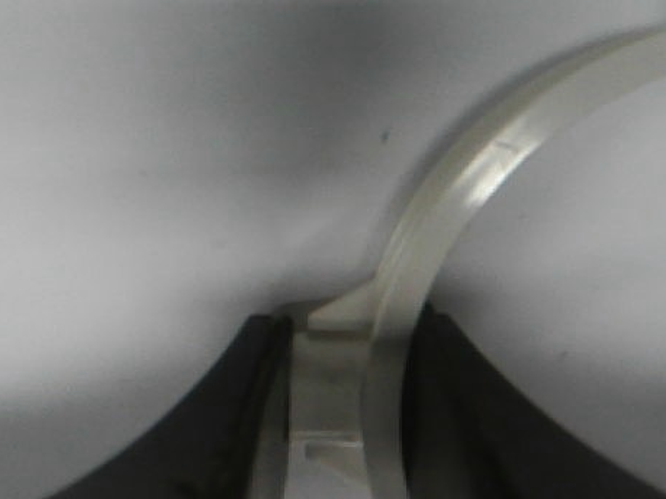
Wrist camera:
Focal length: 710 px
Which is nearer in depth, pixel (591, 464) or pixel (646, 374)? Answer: Pixel (591, 464)
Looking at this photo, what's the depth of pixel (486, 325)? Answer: ~13.5 cm
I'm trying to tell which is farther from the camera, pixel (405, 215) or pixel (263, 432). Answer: Pixel (405, 215)
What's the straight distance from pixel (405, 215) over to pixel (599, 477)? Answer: ~5.9 cm
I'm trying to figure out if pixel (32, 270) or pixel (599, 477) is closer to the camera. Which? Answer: Pixel (599, 477)
